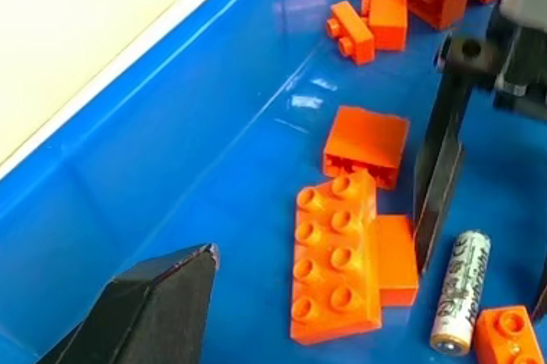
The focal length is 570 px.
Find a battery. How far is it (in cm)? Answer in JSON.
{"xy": [461, 295], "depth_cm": 18.3}
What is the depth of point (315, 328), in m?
0.176
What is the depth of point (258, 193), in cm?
21.7
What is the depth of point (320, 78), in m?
0.255
